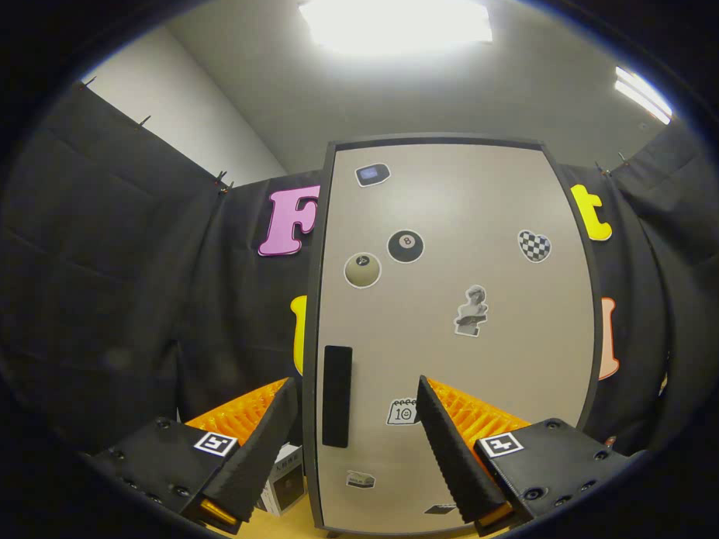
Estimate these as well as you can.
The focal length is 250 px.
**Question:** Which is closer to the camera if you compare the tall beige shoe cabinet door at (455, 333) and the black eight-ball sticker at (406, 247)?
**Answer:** Closer: the tall beige shoe cabinet door

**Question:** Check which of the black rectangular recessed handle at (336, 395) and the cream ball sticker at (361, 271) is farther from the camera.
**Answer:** Farther: the cream ball sticker

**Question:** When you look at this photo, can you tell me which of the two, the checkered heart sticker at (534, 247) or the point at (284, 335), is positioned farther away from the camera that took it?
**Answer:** The point at (284, 335), by depth.

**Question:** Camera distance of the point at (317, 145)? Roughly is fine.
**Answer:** Somewhere near 183 cm.

